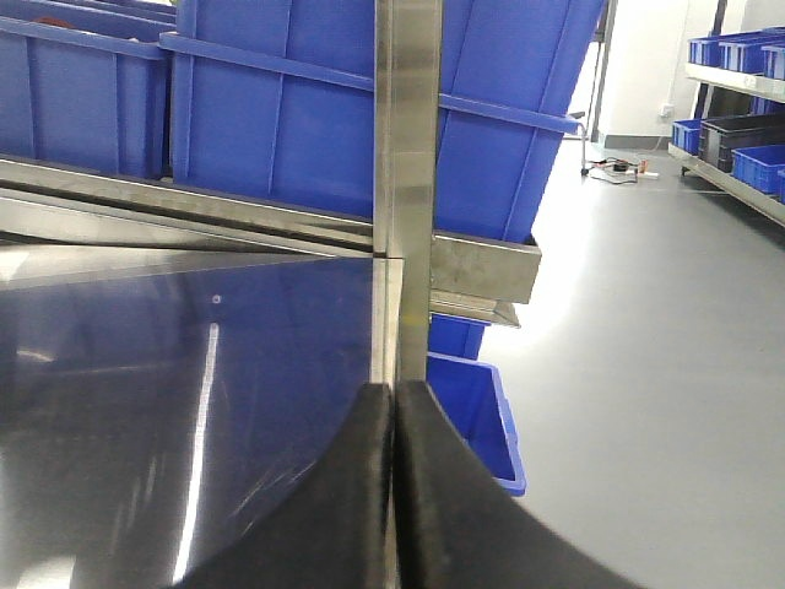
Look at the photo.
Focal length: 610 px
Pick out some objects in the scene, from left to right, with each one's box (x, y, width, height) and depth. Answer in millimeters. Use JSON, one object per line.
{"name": "blue plastic bin", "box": [0, 0, 172, 178], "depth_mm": 704}
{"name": "metal shelf", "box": [0, 158, 541, 168], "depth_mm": 733}
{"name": "blue plastic bin", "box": [162, 0, 441, 242], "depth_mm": 702}
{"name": "blue plastic bin", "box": [427, 353, 99, 143], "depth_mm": 1271}
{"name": "blue plastic bin", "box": [732, 145, 53, 49], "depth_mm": 3232}

